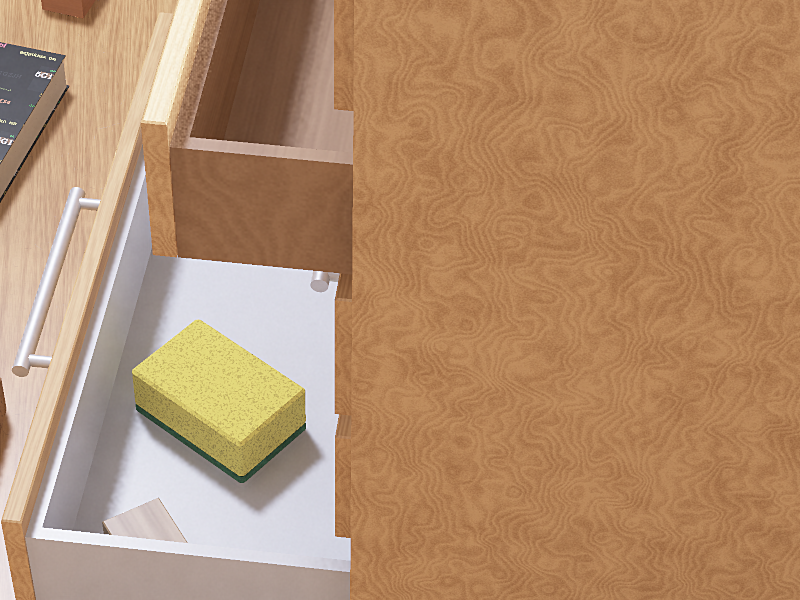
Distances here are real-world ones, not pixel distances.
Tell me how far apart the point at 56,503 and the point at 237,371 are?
157 mm

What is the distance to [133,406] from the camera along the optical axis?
137.7 centimetres

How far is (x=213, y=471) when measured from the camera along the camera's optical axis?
134.1 cm

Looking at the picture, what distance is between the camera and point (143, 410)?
1.368 metres

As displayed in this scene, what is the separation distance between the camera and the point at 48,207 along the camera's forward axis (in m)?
1.529

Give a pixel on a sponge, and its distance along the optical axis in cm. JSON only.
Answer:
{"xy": [219, 400], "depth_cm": 133.0}

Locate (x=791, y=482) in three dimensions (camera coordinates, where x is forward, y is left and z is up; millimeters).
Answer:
(1065, -198, -92)

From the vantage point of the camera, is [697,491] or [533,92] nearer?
[533,92]

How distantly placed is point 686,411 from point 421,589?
21.3 centimetres

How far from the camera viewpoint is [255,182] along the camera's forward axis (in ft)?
3.246

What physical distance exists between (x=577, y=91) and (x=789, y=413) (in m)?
0.226

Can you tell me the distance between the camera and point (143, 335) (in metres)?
1.421

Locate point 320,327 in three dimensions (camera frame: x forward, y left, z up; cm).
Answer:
(142.9, 5.4, -1.9)

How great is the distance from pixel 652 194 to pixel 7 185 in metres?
0.728

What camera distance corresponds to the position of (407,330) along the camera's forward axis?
1.016m

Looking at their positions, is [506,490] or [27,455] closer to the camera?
[506,490]

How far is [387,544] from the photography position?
114.1 cm
